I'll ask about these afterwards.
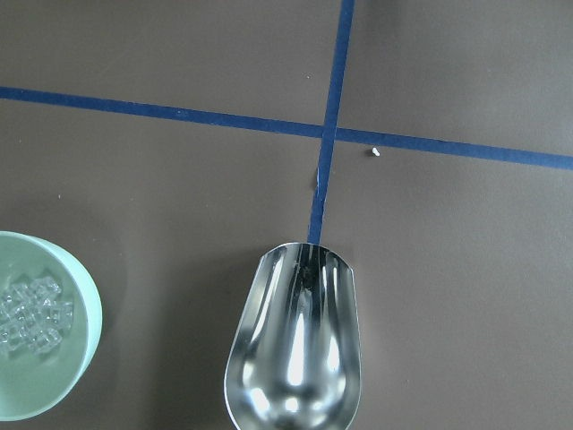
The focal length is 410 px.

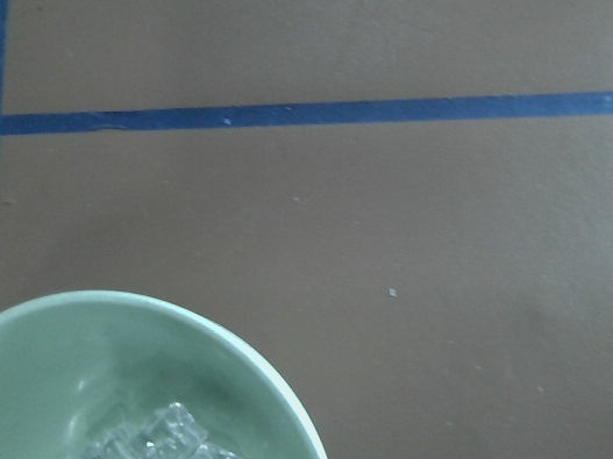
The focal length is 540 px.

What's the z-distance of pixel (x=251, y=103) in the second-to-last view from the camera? The distance from the camera to pixel (x=251, y=103) in the second-to-last view comes out to 0.33 meters.
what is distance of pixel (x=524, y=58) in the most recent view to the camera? Along the camera's viewing axis, pixel (x=524, y=58) in the most recent view is 0.24 meters out.
